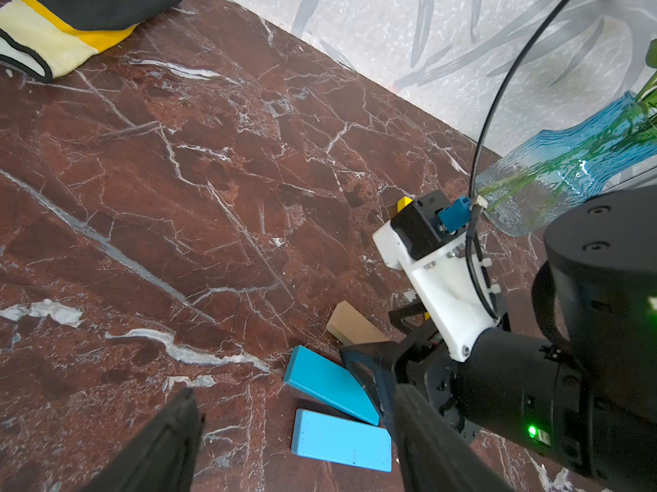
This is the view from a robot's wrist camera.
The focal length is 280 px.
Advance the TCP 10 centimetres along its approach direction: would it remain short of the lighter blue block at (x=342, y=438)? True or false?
false

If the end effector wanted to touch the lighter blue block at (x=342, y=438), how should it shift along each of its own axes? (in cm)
3.8 centimetres to the right, then 14.4 centimetres down, then 7.0 centimetres forward

